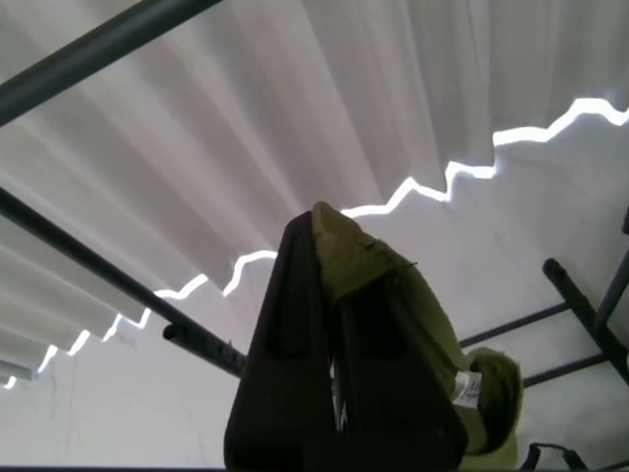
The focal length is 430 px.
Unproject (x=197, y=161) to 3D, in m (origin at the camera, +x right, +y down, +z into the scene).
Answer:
(-0.330, -0.209, 1.167)

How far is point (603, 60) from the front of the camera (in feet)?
4.208

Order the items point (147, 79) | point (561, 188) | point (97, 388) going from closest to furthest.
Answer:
point (147, 79)
point (561, 188)
point (97, 388)

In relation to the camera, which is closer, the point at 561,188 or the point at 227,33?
the point at 227,33

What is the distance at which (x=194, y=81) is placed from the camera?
0.993 metres

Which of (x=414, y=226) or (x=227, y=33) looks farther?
(x=414, y=226)

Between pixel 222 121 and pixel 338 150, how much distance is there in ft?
1.214

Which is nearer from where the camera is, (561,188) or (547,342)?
(547,342)

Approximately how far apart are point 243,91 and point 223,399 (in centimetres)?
94.7

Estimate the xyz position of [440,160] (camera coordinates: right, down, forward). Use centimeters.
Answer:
(40.1, -23.9, 137.0)

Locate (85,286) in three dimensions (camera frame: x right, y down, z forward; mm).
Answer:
(-782, 174, 1381)

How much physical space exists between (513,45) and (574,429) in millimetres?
968

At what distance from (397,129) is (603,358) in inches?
31.27

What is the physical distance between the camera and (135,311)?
1.557 meters

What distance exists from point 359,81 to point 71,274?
1076 mm

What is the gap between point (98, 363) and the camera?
61.97 inches

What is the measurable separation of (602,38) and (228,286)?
4.530ft

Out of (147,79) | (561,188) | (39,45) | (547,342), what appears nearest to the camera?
(39,45)

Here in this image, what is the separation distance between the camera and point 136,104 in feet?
3.241

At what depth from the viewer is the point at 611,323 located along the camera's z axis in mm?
1089

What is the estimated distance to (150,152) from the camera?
3.616 feet

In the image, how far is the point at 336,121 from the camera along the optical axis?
3.904 ft

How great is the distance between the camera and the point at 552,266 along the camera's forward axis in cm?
119.9
